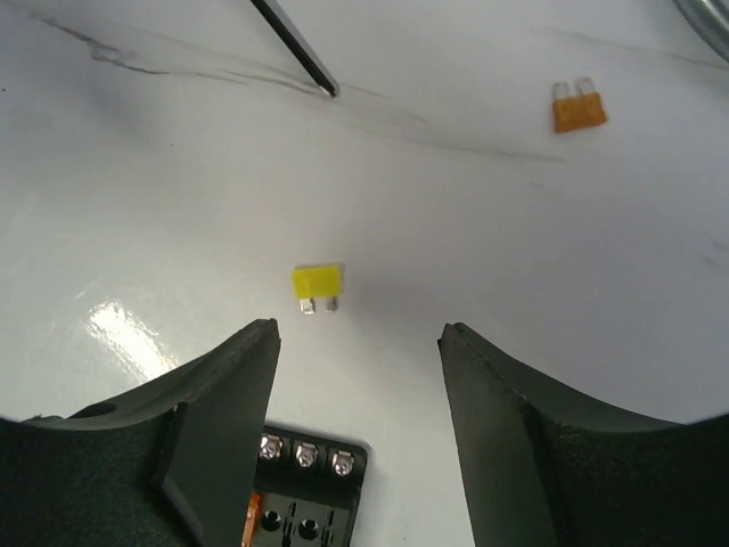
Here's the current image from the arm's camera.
What's the distance from my viewpoint to the surface at x=412, y=318?
18.6 cm
What is the distance between the camera and the yellow fuse seen at x=317, y=282?
18.5 cm
What's the depth of the fuse box seen at x=310, y=489 in this frame?
17.6 cm
Looking at this photo, what's the depth of the surface at x=265, y=505?
17.2 cm
At what distance from the camera does the surface at x=161, y=328 appear?
19.0 cm
